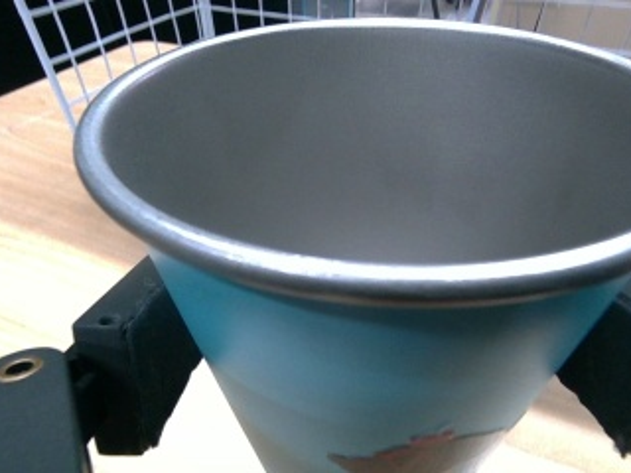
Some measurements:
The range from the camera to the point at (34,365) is 62 millimetres.
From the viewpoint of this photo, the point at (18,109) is 418 millimetres away.
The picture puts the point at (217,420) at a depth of 178 millimetres.
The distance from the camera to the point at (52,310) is 228 millimetres.
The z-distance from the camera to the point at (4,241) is 271 millimetres.
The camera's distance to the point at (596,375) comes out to 71 millimetres.
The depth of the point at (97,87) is 450 millimetres.
